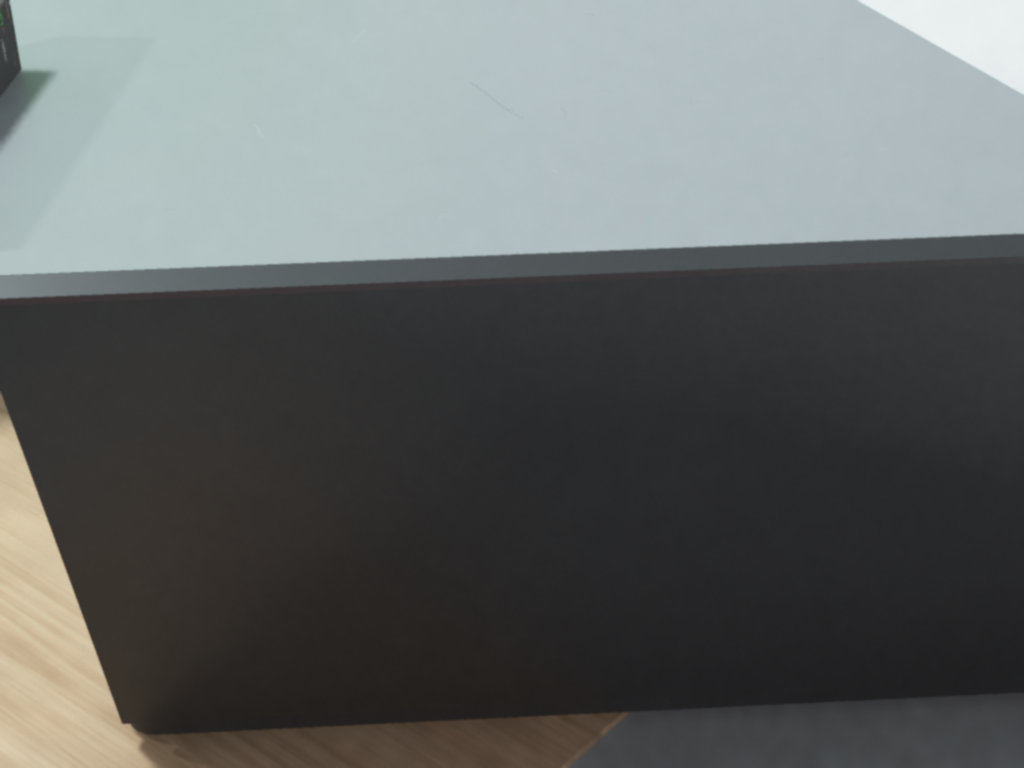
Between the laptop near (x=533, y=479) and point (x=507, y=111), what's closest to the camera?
the laptop near (x=533, y=479)
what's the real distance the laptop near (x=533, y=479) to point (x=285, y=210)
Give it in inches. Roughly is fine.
15in
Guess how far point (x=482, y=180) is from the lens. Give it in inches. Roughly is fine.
33in
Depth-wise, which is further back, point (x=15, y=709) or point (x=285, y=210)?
point (x=285, y=210)
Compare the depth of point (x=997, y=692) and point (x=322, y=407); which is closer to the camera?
point (x=322, y=407)
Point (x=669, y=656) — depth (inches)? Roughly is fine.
20in
